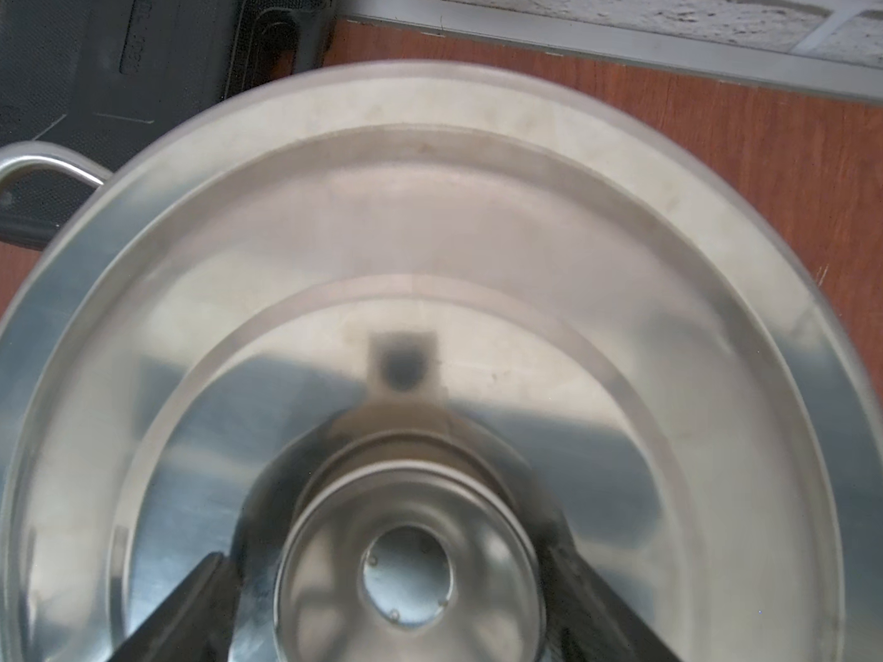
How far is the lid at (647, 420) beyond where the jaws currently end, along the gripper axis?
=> 0.9 inches.
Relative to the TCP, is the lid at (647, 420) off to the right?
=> Yes.
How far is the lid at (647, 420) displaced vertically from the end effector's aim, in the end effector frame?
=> Up 1.0 inches.
